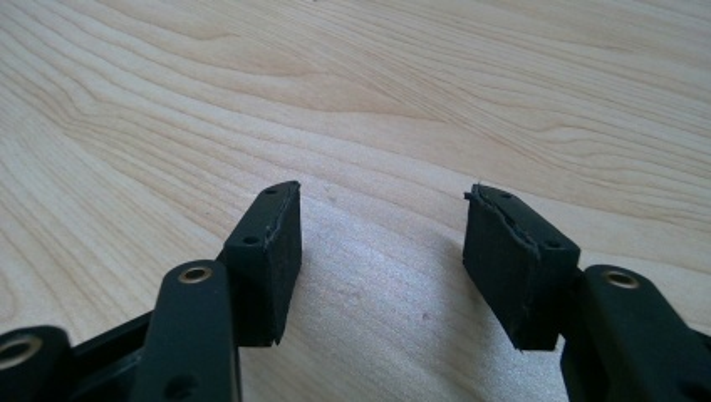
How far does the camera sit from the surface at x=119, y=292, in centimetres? 10.1 cm
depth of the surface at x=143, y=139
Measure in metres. 0.134 m
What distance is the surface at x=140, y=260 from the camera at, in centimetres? 10.7 cm
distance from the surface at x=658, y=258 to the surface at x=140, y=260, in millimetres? 156 mm
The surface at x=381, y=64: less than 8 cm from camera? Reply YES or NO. NO
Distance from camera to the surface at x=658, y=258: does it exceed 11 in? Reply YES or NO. NO
